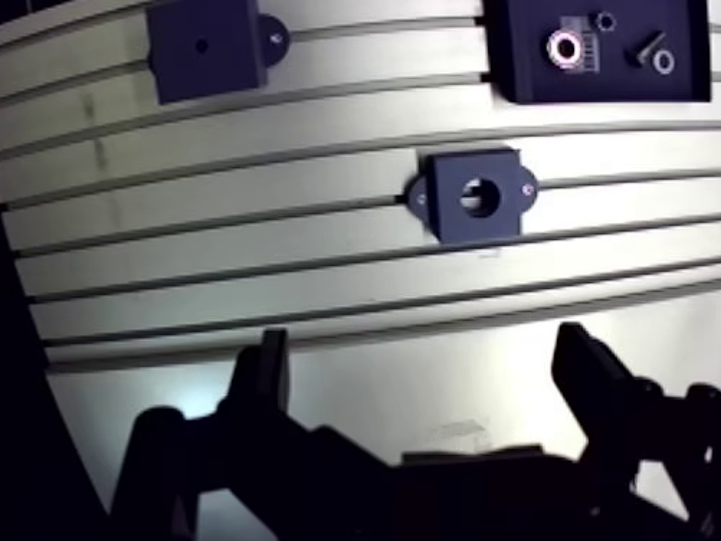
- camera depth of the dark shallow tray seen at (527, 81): 41.9 centimetres.
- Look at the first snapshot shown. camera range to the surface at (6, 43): 39.9 centimetres.
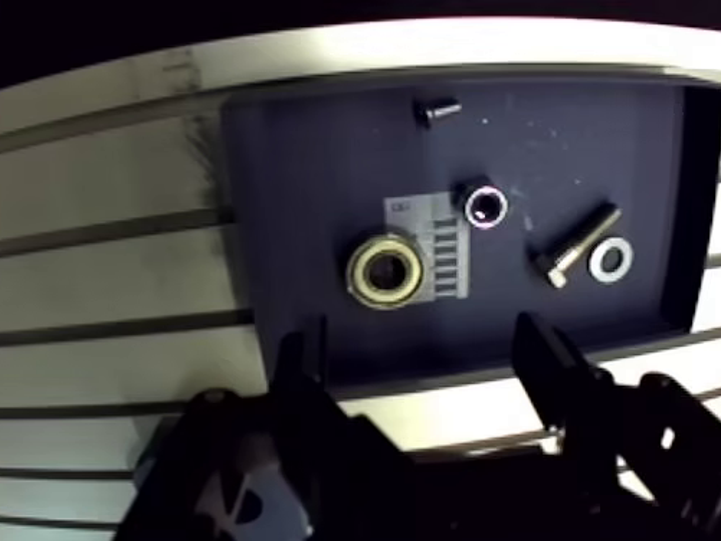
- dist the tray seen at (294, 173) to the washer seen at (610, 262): 15.5 centimetres.
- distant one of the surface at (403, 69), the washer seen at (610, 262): The washer seen at (610, 262).
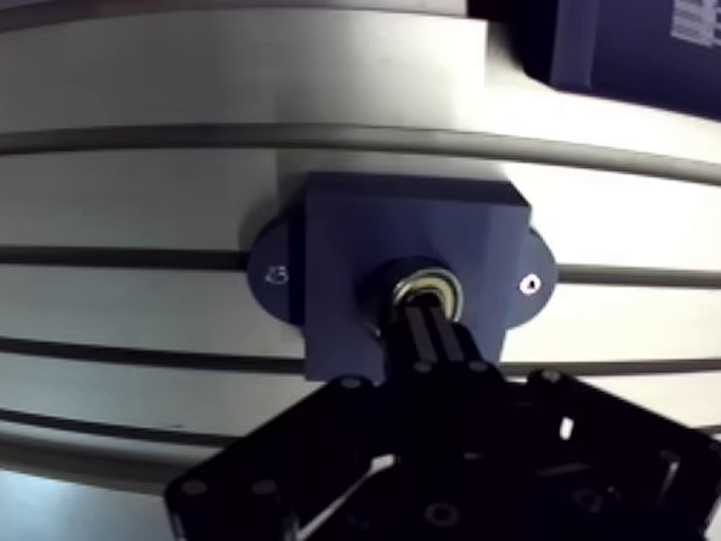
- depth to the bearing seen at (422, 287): 18.0 centimetres.
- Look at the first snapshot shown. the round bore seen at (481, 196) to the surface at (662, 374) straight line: 31.4 centimetres.
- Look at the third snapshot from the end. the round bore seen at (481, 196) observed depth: 47.8 centimetres.
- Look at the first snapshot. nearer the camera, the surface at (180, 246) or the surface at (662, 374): The surface at (180, 246).
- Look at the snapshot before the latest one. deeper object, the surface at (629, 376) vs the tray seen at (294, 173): The surface at (629, 376).
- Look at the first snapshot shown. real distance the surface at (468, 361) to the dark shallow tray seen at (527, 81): 27.1 centimetres.
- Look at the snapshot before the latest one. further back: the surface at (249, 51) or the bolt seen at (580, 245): The bolt seen at (580, 245).
